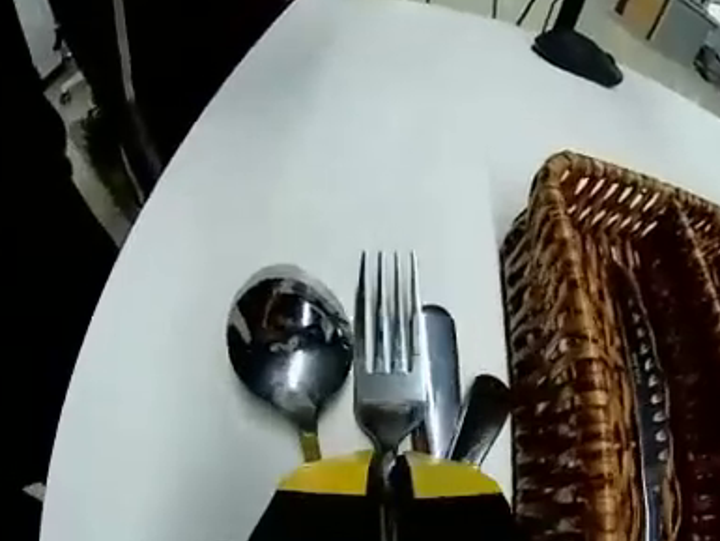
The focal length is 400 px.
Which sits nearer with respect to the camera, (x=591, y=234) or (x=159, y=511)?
(x=159, y=511)

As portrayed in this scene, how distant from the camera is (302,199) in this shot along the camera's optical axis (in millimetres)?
187

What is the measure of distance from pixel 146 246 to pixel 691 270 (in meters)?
0.254

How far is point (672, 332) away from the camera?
0.468 ft

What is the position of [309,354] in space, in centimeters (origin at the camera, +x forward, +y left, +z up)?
(13.0, 1.7, -2.8)

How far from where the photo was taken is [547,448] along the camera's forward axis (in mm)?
109

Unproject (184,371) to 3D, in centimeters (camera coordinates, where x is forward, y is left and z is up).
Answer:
(13.6, 6.7, -3.8)

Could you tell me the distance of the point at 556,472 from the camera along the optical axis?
10.0 cm

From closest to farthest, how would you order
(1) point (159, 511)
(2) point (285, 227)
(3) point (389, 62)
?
(1) point (159, 511)
(2) point (285, 227)
(3) point (389, 62)

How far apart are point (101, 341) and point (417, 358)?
0.129 m

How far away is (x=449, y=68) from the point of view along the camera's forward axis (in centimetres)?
27.9

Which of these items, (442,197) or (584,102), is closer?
(442,197)

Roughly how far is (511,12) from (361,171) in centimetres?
335.9

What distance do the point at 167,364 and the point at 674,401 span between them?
0.719 ft

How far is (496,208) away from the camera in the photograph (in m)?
0.196

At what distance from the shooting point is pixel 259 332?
0.433ft

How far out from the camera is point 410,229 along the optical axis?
0.182 meters

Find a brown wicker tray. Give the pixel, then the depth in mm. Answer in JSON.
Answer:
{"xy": [698, 373], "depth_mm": 120}
